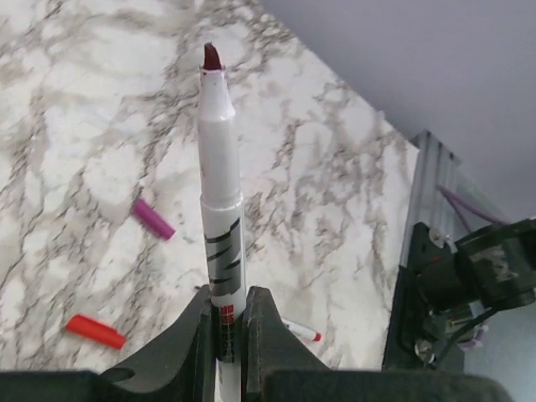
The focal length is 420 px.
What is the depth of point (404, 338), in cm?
47.3
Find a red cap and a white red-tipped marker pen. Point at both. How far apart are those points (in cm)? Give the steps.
Red cap: at (81, 324), depth ≈ 29.1 cm
White red-tipped marker pen: at (218, 154), depth ≈ 8.3 cm
Difference across the image ≈ 13.6 cm
Depth difference = 29.1 − 8.3 = 20.8 cm
Distance = √(difference across the image² + depth difference²) = √(13.6² + 20.8²) = 24.9 cm
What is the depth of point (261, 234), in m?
0.426
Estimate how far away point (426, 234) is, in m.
0.581
